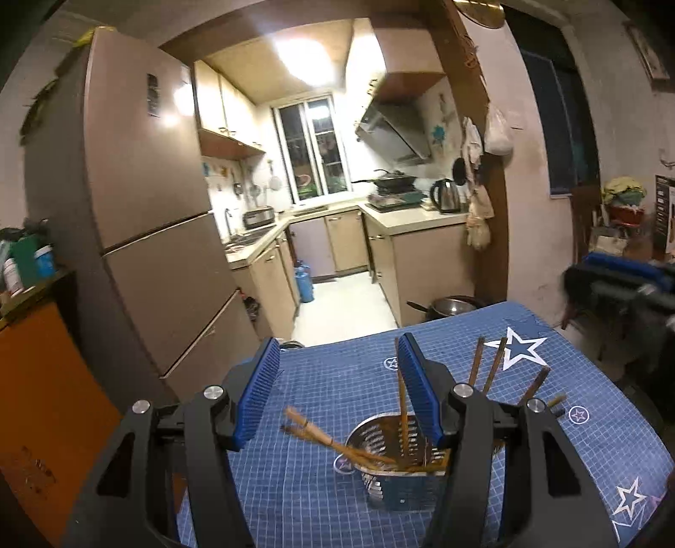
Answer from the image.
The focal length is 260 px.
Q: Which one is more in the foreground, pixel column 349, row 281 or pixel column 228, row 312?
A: pixel column 228, row 312
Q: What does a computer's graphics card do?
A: It processes and produces the images that are shown on the screen.
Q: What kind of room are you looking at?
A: I'm looking at a home, with a table in front of me and a small kitchen beyond it.
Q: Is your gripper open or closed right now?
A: It is open.
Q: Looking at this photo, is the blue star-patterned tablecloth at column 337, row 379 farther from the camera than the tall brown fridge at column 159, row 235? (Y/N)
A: N
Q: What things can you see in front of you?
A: I can see a basket with wooden sticks, a table with a blue cloth, a tall fridge, a kettle, a wok on a stove, a range hood, cabinets and a window.
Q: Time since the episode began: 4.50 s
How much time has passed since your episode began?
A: 4.50 seconds have passed since the episode began.
